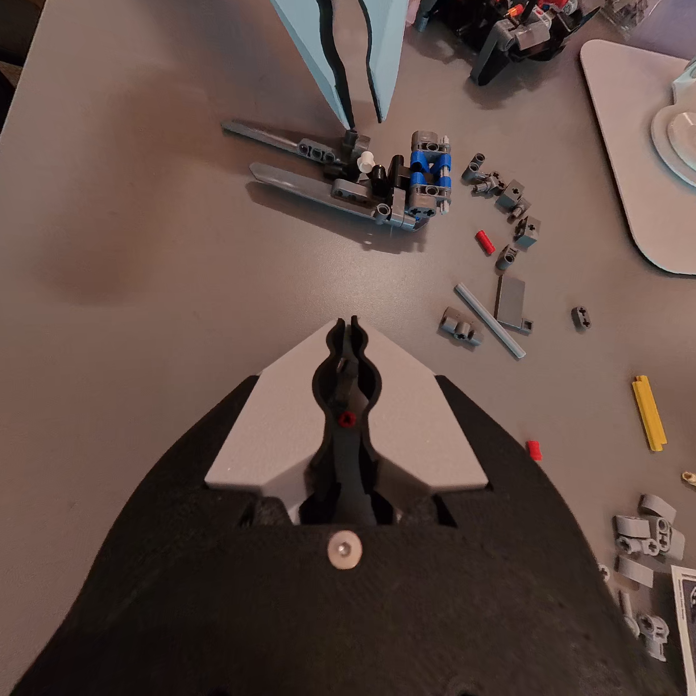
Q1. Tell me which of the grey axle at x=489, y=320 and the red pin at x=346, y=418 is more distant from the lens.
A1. The grey axle.

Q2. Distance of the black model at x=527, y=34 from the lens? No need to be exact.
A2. Around 8 in.

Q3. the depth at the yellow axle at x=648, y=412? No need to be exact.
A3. Around 7 in.

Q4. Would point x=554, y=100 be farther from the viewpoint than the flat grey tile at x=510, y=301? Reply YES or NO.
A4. YES.

